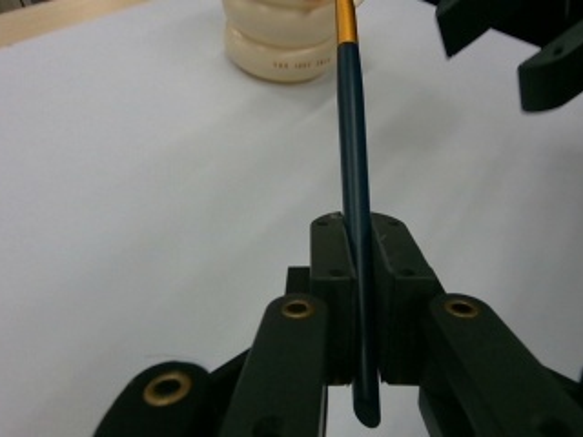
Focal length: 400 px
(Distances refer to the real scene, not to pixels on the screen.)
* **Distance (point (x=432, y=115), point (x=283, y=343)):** 316 mm
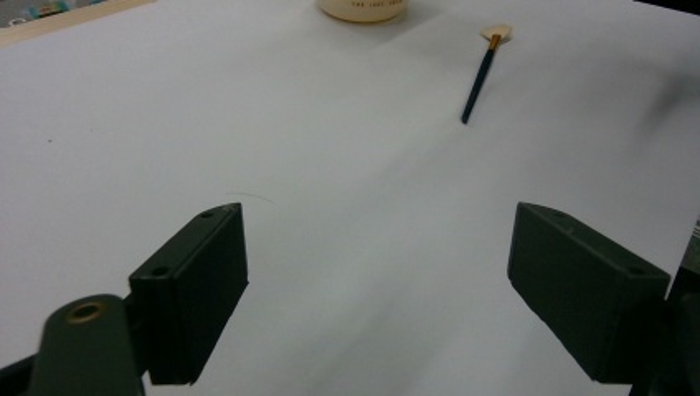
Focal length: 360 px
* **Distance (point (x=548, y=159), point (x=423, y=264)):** 130 mm
